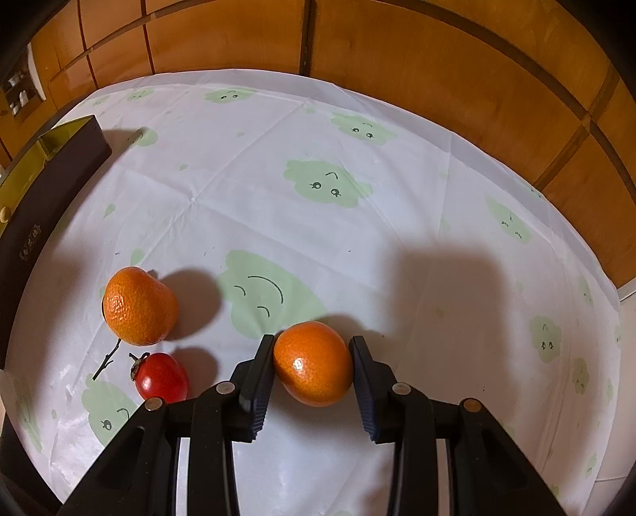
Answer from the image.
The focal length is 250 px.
What distance is the spot at pixel (295, 341) from the camera at? Reply in plain English.
Answer: Relative to the camera, the spot at pixel (295, 341) sits at a depth of 4.0 inches.
What's the length of the vector from the spot at pixel (334, 370) to the spot at pixel (295, 341)? Reply in plain English.
Answer: The 3D distance between the spot at pixel (334, 370) and the spot at pixel (295, 341) comes to 0.8 inches.
From this vantage point, how far off is the spot at pixel (512, 281)? Reply in plain English.
Answer: From where the picture was taken, the spot at pixel (512, 281) is about 6.2 inches away.
What distance is there between the spot at pixel (512, 281) and the spot at pixel (247, 91)? Reply in plain English.
Answer: Measured in 3D, the distance from the spot at pixel (512, 281) to the spot at pixel (247, 91) is 13.8 inches.
So how far away from us is the spot at pixel (318, 346) in this picture? Reply in plain English.
Answer: The camera is separated from the spot at pixel (318, 346) by 3.9 inches.
Which object, the spot at pixel (334, 370) or the spot at pixel (247, 91), has more distance to the camera? Reply in plain English.
Answer: Of the two, the spot at pixel (334, 370) and the spot at pixel (247, 91), the farther is the spot at pixel (247, 91).
